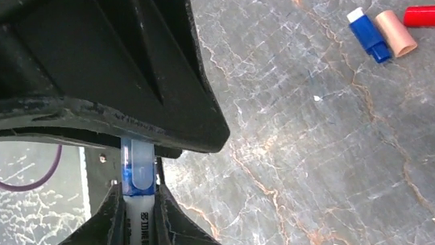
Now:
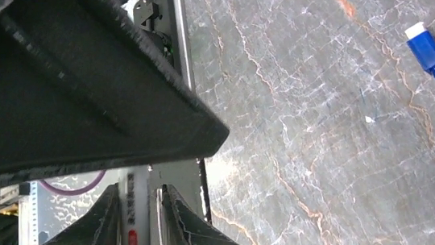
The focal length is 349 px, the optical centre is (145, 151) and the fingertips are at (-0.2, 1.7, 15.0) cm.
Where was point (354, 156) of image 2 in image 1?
[305, 133]
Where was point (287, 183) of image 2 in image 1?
[243, 163]
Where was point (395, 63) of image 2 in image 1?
[338, 46]
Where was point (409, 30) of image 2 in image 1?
[350, 14]
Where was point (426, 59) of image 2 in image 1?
[366, 40]
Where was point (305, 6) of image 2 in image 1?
out of view
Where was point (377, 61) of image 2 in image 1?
[322, 45]
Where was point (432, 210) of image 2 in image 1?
[375, 177]
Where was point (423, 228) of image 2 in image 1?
[368, 195]
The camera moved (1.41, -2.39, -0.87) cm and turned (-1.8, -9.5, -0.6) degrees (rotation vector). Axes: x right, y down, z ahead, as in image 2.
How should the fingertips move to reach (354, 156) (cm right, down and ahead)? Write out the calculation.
Same point in image 1: (305, 133)
Lens distortion: small
With the camera's turn undone = (305, 133) rotated by (1.8, 9.5, 0.6) degrees = (382, 122)
Parallax in y = 122 − 156 = -34 px
Pixels from centre = 122 − 151 = -29 px
Depth = (focal length × move down − pixels from centre × move ahead) ÷ parallax = (349 × (-2.39) − (-29) × (-0.87)) ÷ (-34) = (-834.11 − 25.23) ÷ (-34) = -859.34 ÷ (-34) = 25.3 cm
Right of the camera ≈ 15.3 cm
Down from the camera ≈ 0.4 cm
From the fingertips = (right, down, depth) − fingertips = (15.3, 0.4, 25.3) − (-0.2, 1.7, 15.0) = (15.5, -1.3, 10.3) cm
Between the fingers? no
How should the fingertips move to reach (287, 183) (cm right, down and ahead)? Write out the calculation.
Same point in image 1: (243, 163)
Lens distortion: small
With the camera's turn undone = (243, 163) rotated by (1.8, 9.5, 0.6) degrees = (309, 154)
Parallax in y = 154 − 183 = -29 px
Pixels from centre = 154 − 151 = 3 px
Depth = (focal length × move down − pixels from centre × move ahead) ÷ parallax = (349 × (-2.39) − 3 × (-0.87)) ÷ (-29) = (-834.11 − (-2.61)) ÷ (-29) = -831.5 ÷ (-29) = 28.7 cm
Right of the camera = (x − centre x) × depth ÷ focal length = (287 − 145) × 28.7 ÷ 349 = 11.7 cm
Down from the camera = (y − centre y) × depth ÷ focal length = (183 − 151) × 28.7 ÷ 349 = 2.6 cm
From the fingertips = (right, down, depth) − fingertips = (11.7, 2.6, 28.7) − (-0.2, 1.7, 15.0) = (11.9, 0.9, 13.7) cm
Between the fingers? no
